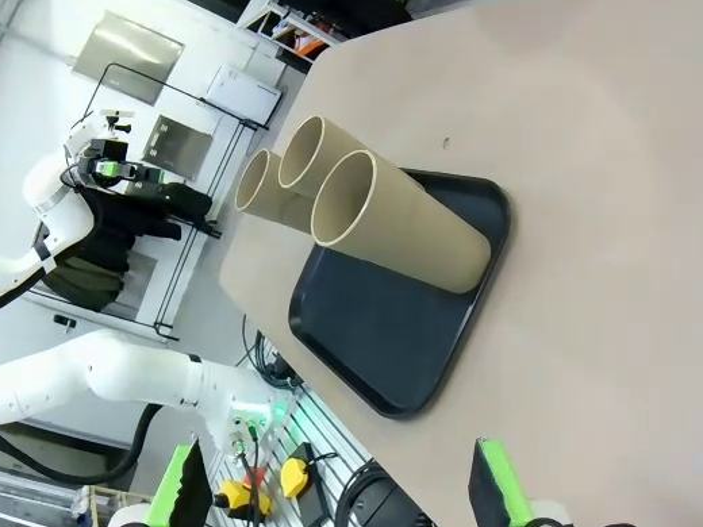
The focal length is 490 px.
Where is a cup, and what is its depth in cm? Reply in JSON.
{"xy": [376, 216], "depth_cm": 36.5}
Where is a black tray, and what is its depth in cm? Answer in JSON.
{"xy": [388, 331], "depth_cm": 54.6}
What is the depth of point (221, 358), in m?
3.240
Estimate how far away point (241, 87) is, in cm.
375.8
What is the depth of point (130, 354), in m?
0.826
